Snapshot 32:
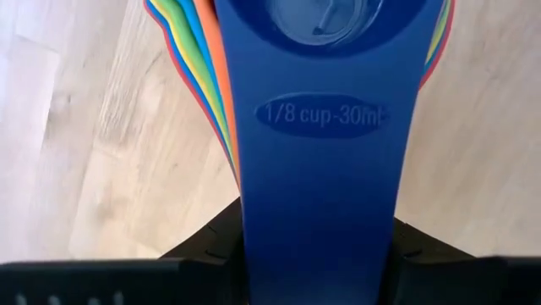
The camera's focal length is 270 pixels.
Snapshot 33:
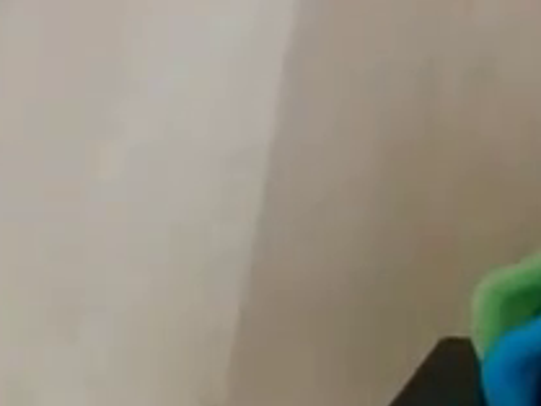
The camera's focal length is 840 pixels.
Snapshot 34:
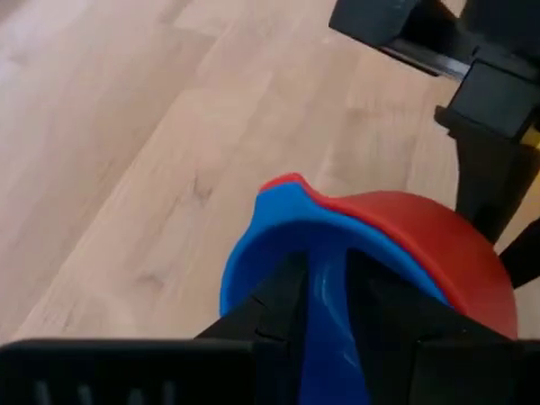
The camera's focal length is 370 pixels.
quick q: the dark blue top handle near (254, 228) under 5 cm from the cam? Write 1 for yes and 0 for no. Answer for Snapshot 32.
0

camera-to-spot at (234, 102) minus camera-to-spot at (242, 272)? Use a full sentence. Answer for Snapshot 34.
The depth of the spot at (234, 102) exceeds that of the spot at (242, 272) by 10.5 cm.

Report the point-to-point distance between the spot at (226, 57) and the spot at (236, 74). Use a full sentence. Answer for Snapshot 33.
The direct distance between the spot at (226, 57) and the spot at (236, 74) works out to 0.3 cm.

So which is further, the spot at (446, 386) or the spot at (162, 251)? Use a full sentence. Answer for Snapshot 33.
Given the spot at (446, 386) and the spot at (162, 251), the farther one from the lens is the spot at (162, 251).

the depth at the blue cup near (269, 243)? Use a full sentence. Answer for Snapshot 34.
Looking through the camera, the blue cup near (269, 243) is about 10.8 cm away.

